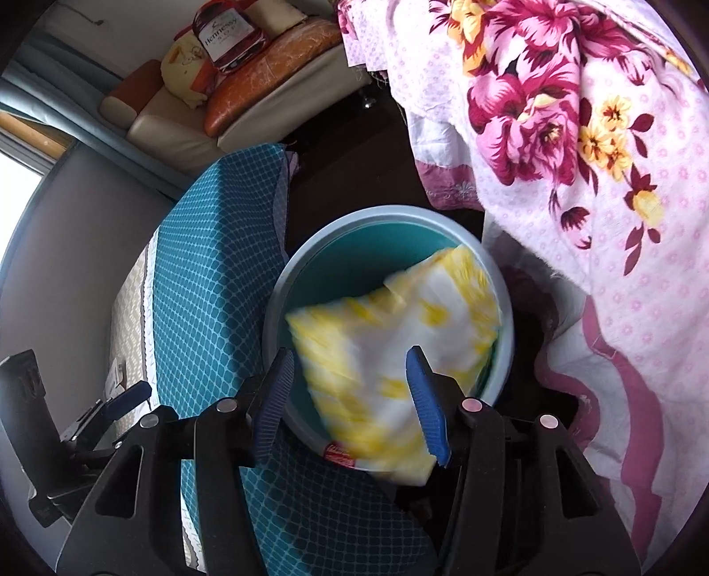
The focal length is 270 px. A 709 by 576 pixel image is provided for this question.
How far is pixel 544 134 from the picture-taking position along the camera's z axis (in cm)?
12.6

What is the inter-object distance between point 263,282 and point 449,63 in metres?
0.314

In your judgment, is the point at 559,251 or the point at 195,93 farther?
the point at 195,93

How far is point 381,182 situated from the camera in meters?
0.878

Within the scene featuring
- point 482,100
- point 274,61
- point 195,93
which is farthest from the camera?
point 195,93

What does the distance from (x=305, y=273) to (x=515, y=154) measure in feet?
0.757

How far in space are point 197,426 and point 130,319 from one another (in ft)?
1.676

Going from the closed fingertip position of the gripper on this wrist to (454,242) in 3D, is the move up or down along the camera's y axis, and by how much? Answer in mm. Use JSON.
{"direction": "up", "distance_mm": 74}

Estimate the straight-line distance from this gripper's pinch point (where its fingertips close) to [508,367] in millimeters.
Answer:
116

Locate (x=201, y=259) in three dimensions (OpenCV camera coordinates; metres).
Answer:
(-0.178, -0.032, 0.290)

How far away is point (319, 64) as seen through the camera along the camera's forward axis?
0.720 meters

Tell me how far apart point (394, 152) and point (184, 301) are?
2.800ft

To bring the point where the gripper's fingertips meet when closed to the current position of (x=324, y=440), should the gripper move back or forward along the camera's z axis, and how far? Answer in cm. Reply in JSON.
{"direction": "forward", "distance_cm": 8.7}

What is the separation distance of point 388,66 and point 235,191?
279mm

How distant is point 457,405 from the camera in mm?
76

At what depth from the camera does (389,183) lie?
86.0 centimetres

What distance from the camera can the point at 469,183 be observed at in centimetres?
37.8

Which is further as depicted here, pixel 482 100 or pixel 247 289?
pixel 247 289

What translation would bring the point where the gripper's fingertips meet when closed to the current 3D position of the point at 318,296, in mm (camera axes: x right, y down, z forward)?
(-38, -25, 189)

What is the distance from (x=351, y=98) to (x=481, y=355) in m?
1.220

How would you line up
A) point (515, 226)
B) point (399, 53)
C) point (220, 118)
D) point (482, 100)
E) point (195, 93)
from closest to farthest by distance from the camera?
point (482, 100), point (515, 226), point (399, 53), point (220, 118), point (195, 93)

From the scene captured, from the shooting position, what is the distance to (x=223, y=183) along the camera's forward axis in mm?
344

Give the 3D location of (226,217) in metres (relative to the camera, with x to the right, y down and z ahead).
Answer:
(-0.155, -0.086, 0.308)

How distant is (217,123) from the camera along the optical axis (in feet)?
2.676

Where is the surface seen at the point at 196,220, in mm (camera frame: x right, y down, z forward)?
(-221, -94, 339)

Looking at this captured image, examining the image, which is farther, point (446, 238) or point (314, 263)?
point (314, 263)

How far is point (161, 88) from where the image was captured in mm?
784
